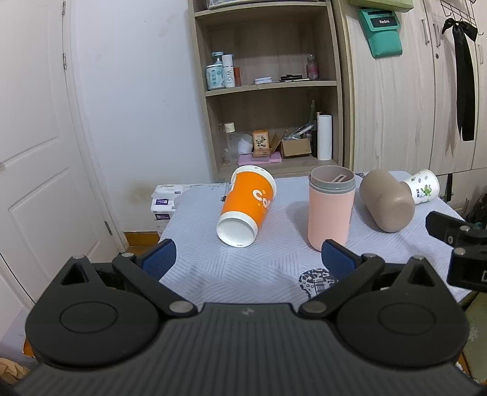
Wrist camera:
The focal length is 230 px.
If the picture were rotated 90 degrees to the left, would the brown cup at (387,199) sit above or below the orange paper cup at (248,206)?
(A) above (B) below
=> A
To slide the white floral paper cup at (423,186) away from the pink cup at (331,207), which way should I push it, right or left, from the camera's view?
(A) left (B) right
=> B
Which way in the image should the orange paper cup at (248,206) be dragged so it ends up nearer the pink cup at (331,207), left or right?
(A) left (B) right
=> B
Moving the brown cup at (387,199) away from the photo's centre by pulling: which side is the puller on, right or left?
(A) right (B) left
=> A
